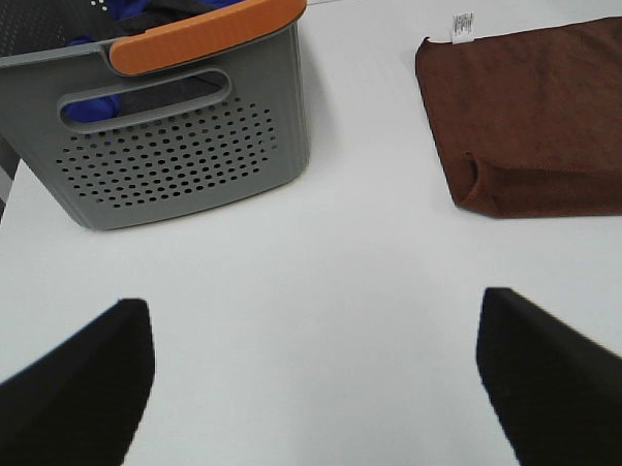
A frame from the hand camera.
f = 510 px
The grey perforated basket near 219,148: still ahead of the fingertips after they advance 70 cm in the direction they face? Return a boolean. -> false
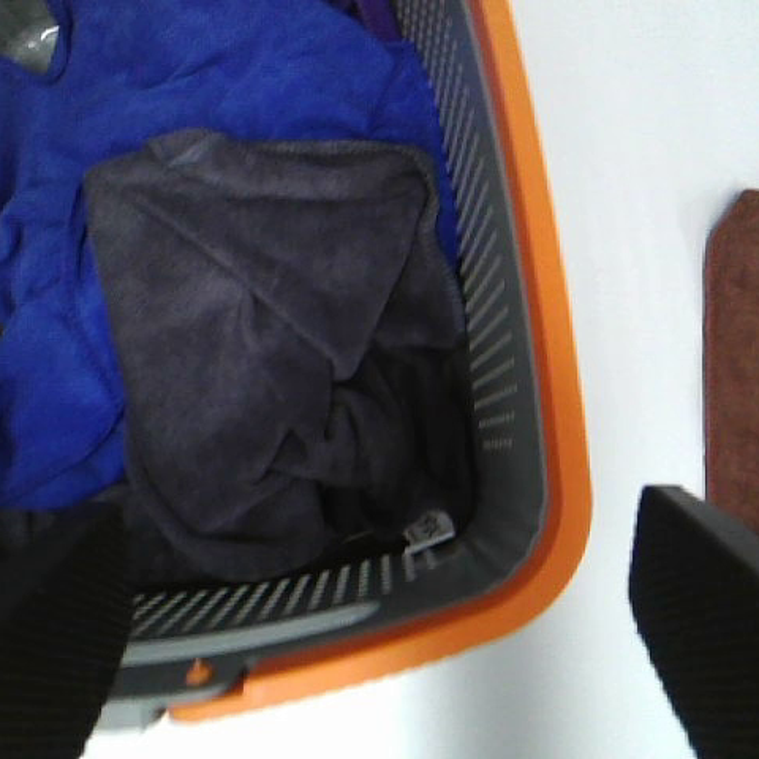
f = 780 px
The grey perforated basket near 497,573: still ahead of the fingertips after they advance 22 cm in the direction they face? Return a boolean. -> false
